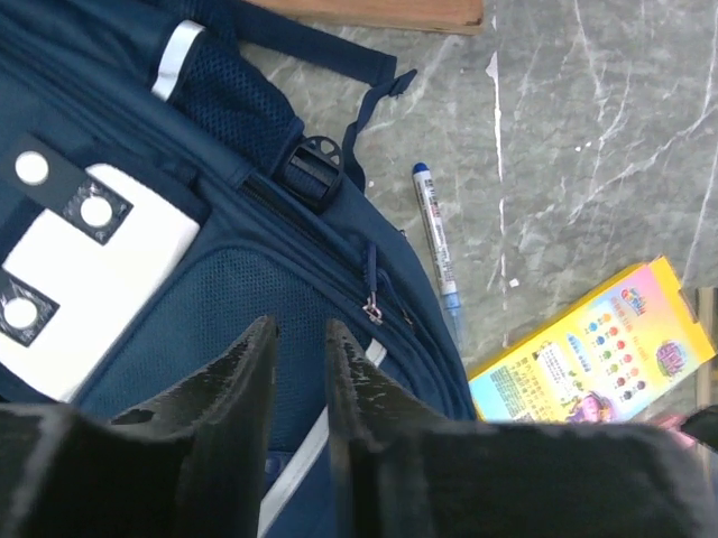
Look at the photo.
(1) Depth estimate for pixel column 300, row 149, please. [inches] Format: JSON
Solution: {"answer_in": 10.4}
(2) Please identify which of pixel column 585, row 198 and pixel column 206, row 246 is nearest the camera. Format: JSON
Solution: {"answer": "pixel column 206, row 246"}
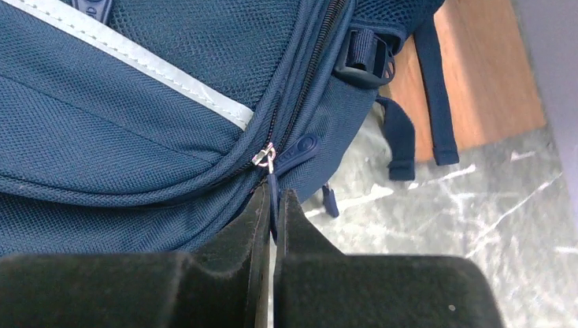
(3) Depth estimate for pixel column 394, row 239, please. [inches] Format: JSON
Solution: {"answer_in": 10.3}
(4) Please identify which of pixel column 65, row 178 and pixel column 256, row 311 is nearest the camera. Format: JSON
Solution: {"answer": "pixel column 256, row 311"}
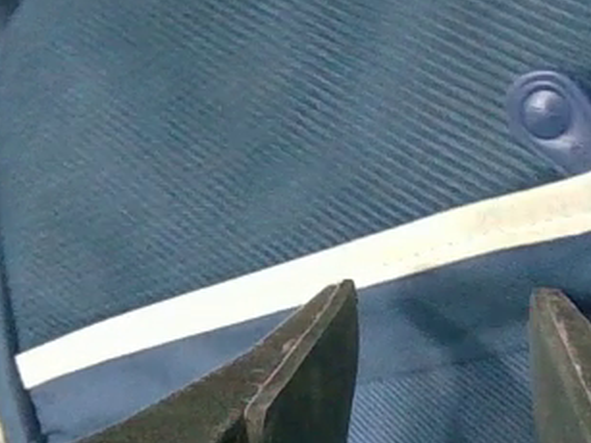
(5) Depth estimate for pixel column 33, row 232, please. [inches] Format: JSON
Solution: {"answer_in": 9.2}
(6) Please identify which of pixel column 143, row 26 and pixel column 572, row 376 is nearest the camera. Format: JSON
Solution: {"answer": "pixel column 572, row 376"}
